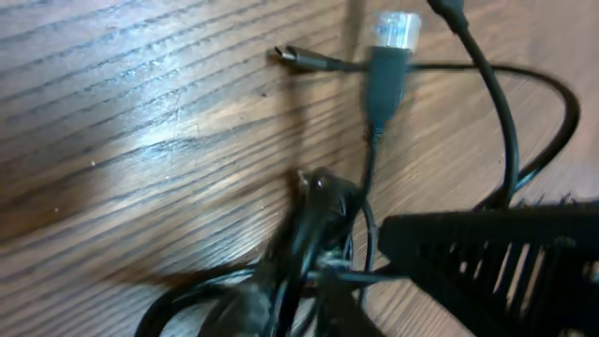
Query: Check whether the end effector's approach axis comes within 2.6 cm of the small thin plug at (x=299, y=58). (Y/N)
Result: N
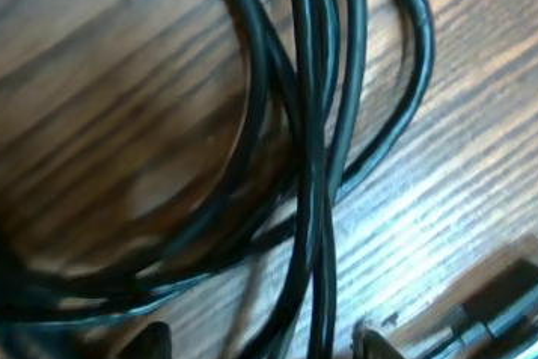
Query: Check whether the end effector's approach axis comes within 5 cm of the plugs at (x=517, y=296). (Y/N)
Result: N
